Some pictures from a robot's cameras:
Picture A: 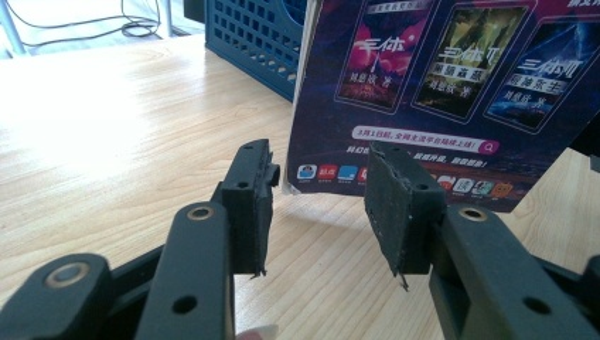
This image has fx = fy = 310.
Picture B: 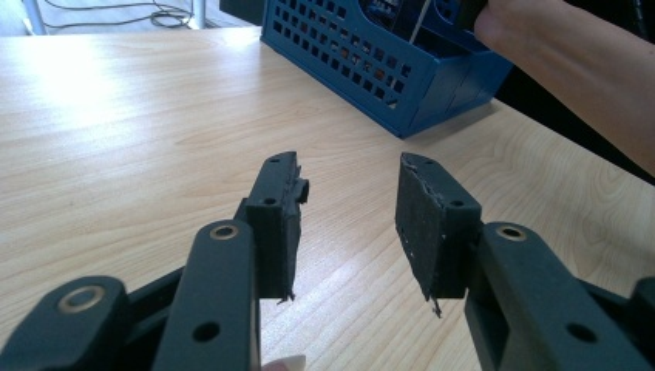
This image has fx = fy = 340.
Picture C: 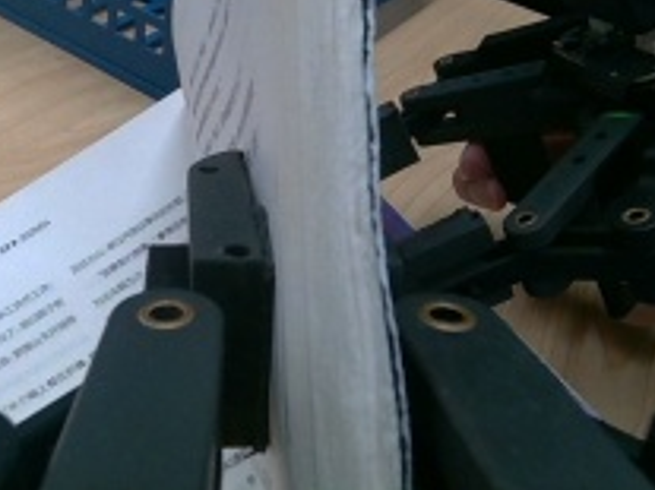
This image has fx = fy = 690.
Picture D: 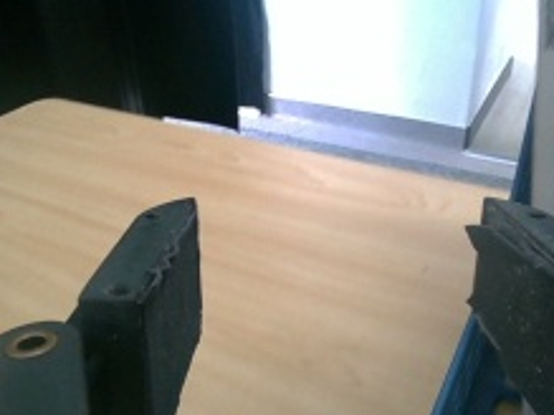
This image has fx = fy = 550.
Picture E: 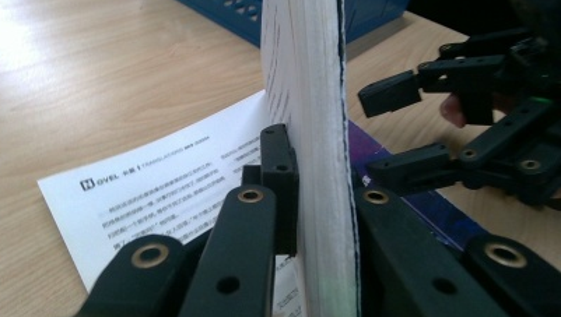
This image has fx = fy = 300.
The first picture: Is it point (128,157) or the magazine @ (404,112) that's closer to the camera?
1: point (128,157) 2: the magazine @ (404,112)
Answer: 2
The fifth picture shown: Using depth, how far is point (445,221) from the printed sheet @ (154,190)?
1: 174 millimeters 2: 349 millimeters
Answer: 1
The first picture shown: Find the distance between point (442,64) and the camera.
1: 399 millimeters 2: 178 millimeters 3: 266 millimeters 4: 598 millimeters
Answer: 2
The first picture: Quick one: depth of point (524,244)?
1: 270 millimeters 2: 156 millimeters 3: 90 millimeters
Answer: 1
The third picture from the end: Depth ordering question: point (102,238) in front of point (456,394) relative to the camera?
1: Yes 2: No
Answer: 2
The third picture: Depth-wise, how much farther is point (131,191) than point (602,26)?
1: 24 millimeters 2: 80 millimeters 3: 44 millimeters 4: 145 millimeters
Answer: 3
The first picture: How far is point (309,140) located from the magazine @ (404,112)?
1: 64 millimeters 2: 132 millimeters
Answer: 1
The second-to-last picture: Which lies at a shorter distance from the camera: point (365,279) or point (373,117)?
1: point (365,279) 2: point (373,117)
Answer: 1
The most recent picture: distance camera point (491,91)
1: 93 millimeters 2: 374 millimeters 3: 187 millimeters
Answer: 3
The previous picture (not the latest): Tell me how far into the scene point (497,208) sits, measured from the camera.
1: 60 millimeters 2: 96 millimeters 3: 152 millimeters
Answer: 2
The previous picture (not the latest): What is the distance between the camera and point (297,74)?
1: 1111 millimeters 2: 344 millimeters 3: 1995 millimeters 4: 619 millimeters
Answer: 3
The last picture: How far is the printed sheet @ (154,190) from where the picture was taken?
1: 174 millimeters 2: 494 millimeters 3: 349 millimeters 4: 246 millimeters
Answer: 1
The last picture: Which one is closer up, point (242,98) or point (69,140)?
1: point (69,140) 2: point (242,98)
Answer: 1
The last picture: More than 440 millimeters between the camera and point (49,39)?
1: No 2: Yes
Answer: 1
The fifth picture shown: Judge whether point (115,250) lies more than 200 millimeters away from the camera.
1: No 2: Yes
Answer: 1
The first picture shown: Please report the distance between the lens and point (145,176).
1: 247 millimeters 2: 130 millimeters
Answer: 1
